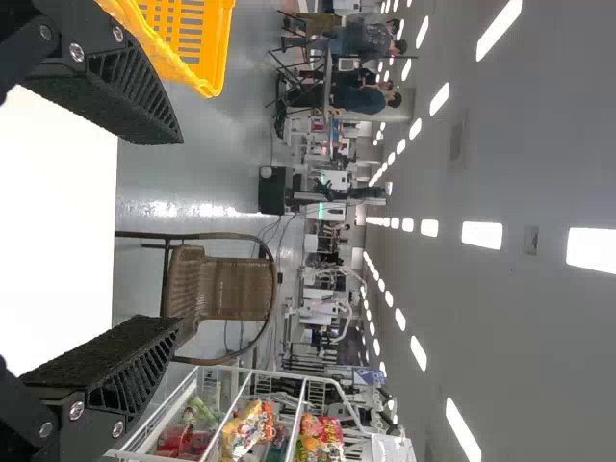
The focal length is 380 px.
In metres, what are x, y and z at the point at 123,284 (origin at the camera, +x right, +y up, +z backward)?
(-0.933, -0.276, -1.869)

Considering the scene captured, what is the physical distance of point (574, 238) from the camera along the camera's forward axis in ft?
8.77

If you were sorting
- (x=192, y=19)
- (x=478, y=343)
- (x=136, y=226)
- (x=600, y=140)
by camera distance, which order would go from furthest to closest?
1. (x=478, y=343)
2. (x=600, y=140)
3. (x=136, y=226)
4. (x=192, y=19)

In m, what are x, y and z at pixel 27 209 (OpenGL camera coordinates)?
(-0.334, 0.023, -0.440)

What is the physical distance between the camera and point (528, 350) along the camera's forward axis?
3.24 metres

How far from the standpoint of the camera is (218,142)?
3.09 m

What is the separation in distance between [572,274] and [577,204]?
515mm

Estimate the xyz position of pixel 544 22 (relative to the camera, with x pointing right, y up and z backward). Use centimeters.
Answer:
(208.0, 185.5, -336.9)

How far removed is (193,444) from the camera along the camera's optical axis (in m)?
1.51

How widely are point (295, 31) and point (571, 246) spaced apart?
14.415ft

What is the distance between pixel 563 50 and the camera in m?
3.05

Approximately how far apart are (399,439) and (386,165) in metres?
8.23

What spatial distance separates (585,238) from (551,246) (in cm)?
47.3

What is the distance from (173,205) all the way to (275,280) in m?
0.89

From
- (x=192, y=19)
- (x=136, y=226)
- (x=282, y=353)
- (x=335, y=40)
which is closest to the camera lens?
(x=192, y=19)

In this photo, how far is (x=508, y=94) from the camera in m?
3.96

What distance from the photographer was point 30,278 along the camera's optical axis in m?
0.45

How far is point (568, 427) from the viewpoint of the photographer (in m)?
2.67

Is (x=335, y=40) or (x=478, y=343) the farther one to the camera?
(x=335, y=40)

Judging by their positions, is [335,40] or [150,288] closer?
[150,288]

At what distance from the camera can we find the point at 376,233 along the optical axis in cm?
934.6

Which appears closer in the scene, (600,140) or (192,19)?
(192,19)

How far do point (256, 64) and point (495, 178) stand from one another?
9.502 feet
